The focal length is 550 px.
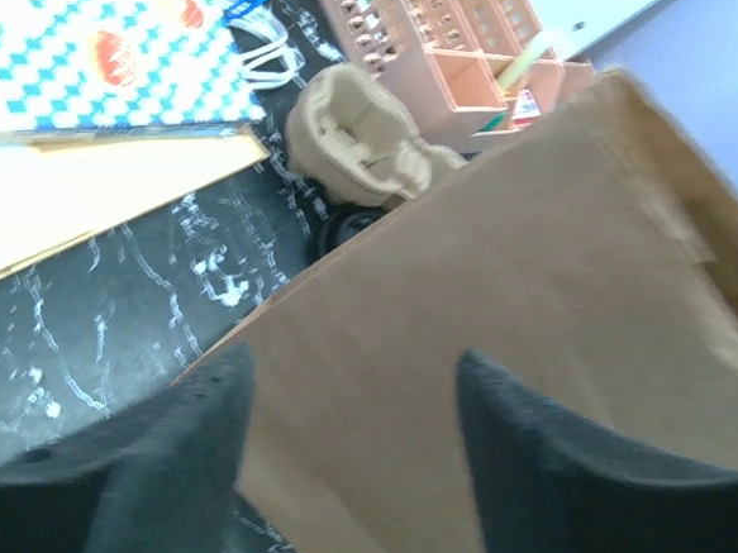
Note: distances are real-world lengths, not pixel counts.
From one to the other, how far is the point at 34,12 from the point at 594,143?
37.5 centimetres

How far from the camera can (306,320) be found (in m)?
0.222

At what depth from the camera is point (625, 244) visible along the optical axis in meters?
0.140

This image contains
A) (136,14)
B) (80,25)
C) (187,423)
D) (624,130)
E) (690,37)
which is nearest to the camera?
(187,423)

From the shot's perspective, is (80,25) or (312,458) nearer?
(312,458)

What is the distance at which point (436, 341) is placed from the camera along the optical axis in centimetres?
18.6

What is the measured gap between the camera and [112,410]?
1.048 feet

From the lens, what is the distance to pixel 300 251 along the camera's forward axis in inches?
17.50

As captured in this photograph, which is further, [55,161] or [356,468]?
[55,161]

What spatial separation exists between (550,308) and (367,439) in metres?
0.101

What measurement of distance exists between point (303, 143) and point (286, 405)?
235 millimetres

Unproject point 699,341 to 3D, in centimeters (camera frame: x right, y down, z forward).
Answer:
(8.3, 1.6, 13.7)

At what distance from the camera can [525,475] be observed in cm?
8.5

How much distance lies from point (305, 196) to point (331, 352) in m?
0.272

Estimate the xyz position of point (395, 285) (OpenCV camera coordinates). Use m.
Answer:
(0.009, 0.003, 0.189)

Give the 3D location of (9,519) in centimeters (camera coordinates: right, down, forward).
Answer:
(-3.2, 2.1, 4.7)

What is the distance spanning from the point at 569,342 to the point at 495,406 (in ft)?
0.211

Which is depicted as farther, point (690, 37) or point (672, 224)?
point (690, 37)

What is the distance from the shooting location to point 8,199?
12.63 inches

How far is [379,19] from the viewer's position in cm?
54.7

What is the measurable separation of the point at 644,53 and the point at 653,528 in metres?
0.767

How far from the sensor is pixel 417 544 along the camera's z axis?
22.7 centimetres

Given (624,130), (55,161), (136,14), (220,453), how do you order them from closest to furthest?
(220,453) → (624,130) → (55,161) → (136,14)
